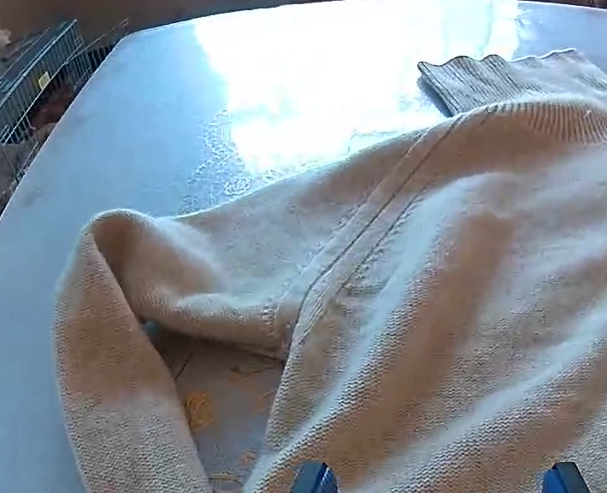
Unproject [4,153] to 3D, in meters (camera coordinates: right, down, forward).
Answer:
(-1.161, -0.397, 1.770)

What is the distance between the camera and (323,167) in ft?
1.255

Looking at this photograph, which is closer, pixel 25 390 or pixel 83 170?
pixel 25 390

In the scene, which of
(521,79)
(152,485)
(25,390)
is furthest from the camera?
(521,79)

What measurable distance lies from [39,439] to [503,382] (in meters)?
0.280

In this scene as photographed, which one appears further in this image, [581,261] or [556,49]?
[556,49]

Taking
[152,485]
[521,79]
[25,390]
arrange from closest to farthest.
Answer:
1. [152,485]
2. [25,390]
3. [521,79]

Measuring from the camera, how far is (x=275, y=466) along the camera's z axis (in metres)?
0.222

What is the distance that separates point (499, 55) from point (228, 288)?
39.2 centimetres

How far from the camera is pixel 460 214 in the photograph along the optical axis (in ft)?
1.078

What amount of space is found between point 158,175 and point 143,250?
0.164 m

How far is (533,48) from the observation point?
1.856 feet

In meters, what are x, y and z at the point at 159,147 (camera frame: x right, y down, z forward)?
(-0.140, -0.096, 0.486)

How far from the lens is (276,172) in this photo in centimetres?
43.1

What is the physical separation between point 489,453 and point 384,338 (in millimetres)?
82

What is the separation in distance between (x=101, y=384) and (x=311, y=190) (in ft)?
0.619

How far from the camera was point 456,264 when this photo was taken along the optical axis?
30.2cm

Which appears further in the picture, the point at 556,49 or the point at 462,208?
the point at 556,49

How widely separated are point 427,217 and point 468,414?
0.142m

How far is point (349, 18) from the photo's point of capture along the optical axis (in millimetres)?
667

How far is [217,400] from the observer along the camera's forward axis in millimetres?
277

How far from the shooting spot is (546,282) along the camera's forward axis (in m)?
0.284

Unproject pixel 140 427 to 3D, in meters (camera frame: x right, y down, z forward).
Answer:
(-0.086, 0.086, 0.248)
